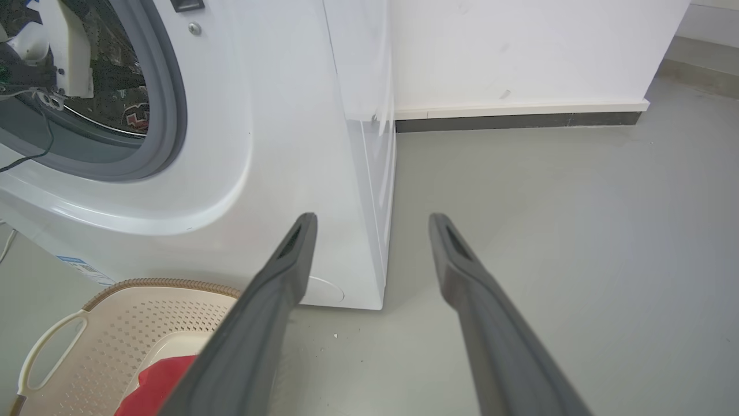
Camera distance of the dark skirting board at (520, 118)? Maybe 0.807 m.
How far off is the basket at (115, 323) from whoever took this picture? 0.448 m or so.
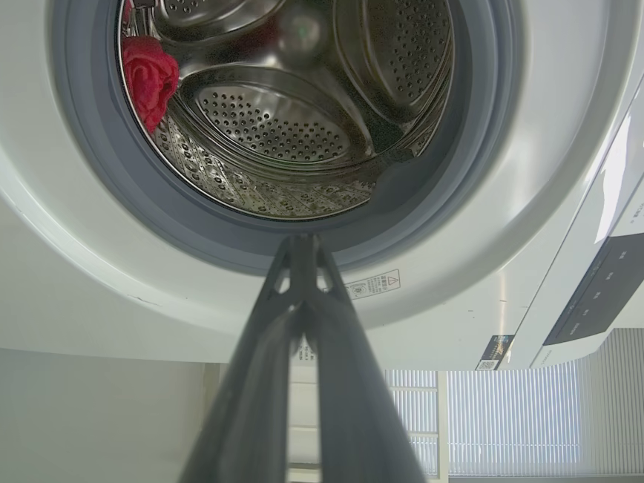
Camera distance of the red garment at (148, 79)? Maybe 0.346 m.
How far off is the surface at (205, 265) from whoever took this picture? 0.374 m or so.
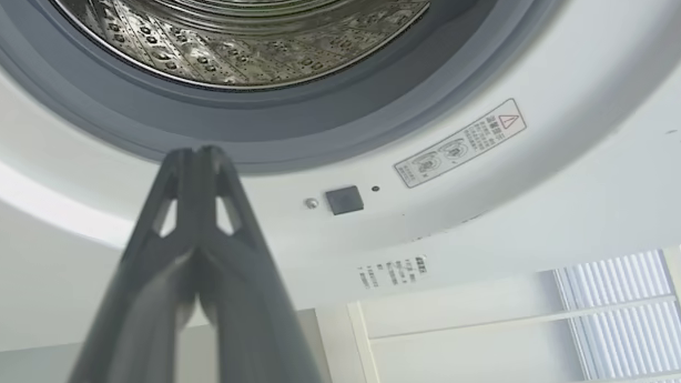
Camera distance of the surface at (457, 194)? Maybe 0.394 m.
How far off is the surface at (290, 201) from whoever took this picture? 0.395 m or so.
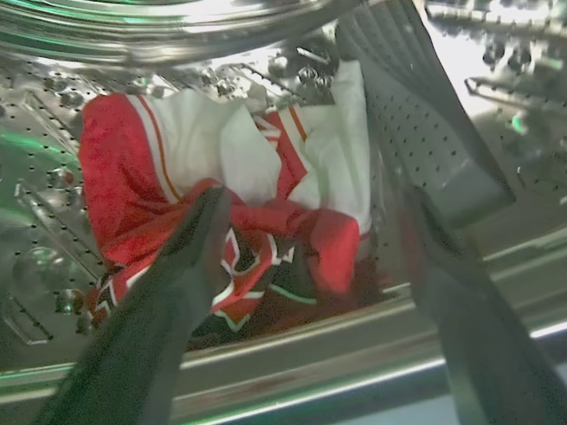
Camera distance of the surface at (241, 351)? Maybe 0.164 m.
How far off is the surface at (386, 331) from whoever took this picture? 0.157 m or so.
